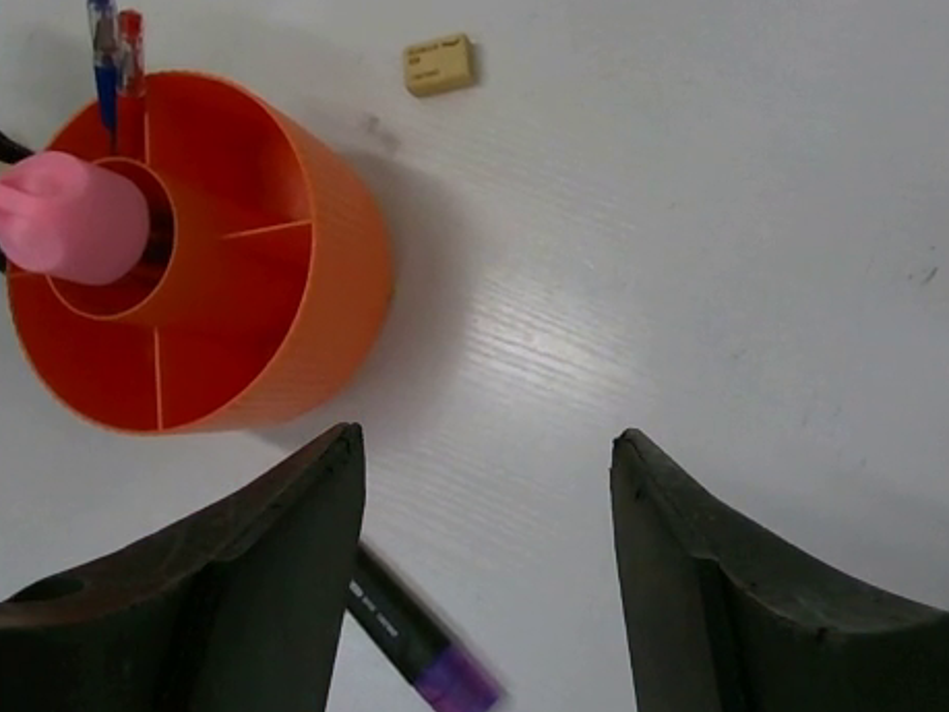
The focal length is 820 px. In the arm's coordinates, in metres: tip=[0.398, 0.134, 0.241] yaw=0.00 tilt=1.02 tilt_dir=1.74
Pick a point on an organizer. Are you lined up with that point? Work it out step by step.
Organizer: pixel (257, 323)
Going straight down, the gripper lands at: (640, 443)
Gap right in the image: about -0.157 m
Gap up in the image: about 0.051 m
Image right, in the arm's axes = (cos(yaw), sin(yaw)) = (cos(0.00), sin(0.00)) = (1.000, 0.000)
Image up, in the arm's axes = (-sin(yaw), cos(yaw)) = (0.000, 1.000)
Move = gap right * image right + gap up * image up = -0.157 * (1.000, 0.000) + 0.051 * (0.000, 1.000) = (-0.157, 0.051) m
Goal = tip + move = (0.398, 0.134) + (-0.157, 0.051) = (0.241, 0.185) m
Distance to move = sqrt((-0.157)^2 + 0.051^2) = 0.165 m
Lined up (within 0.02 m)? 0.165 >= 0.02, so no
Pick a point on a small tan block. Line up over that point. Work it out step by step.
Small tan block: pixel (441, 65)
Going straight down, the gripper lands at: (640, 443)
Gap right in the image: about -0.090 m
Gap up in the image: about 0.180 m
Image right, in the arm's axes = (cos(yaw), sin(yaw)) = (cos(0.00), sin(0.00)) = (1.000, 0.000)
Image up, in the arm's axes = (-sin(yaw), cos(yaw)) = (0.000, 1.000)
Move = gap right * image right + gap up * image up = -0.090 * (1.000, 0.000) + 0.180 * (0.000, 1.000) = (-0.090, 0.180) m
Goal = tip + move = (0.398, 0.134) + (-0.090, 0.180) = (0.308, 0.314) m
Distance to move = sqrt((-0.090)^2 + 0.180^2) = 0.201 m
Lined up to begin with (within 0.02 m)? 0.201 >= 0.02, so no
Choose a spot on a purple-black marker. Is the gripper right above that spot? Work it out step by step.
Purple-black marker: pixel (395, 619)
Going straight down, the gripper lands at: (640, 443)
Gap right in the image: about -0.111 m
Gap up in the image: about -0.080 m
Image right, in the arm's axes = (cos(yaw), sin(yaw)) = (cos(0.00), sin(0.00)) = (1.000, 0.000)
Image up, in the arm's axes = (-sin(yaw), cos(yaw)) = (0.000, 1.000)
Move = gap right * image right + gap up * image up = -0.111 * (1.000, 0.000) + (-0.080) * (0.000, 1.000) = (-0.111, -0.080) m
Goal = tip + move = (0.398, 0.134) + (-0.111, -0.080) = (0.287, 0.054) m
Distance to move = sqrt((-0.111)^2 + (-0.080)^2) = 0.137 m
Lined up (within 0.02 m)? 0.137 >= 0.02, so no
